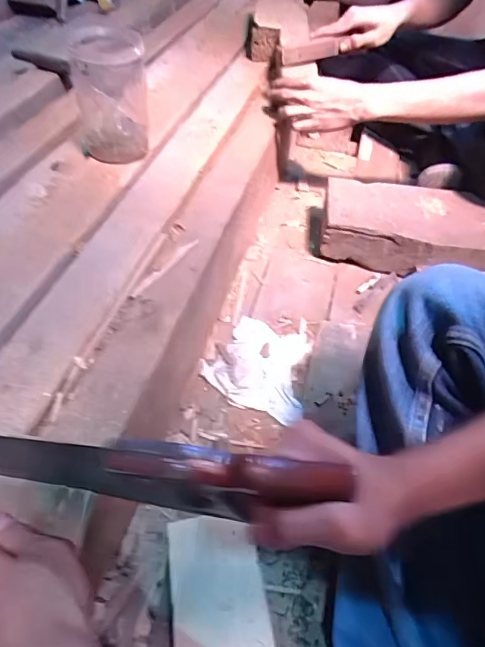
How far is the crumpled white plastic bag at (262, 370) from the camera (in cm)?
61.0
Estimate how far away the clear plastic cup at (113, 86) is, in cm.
67.1
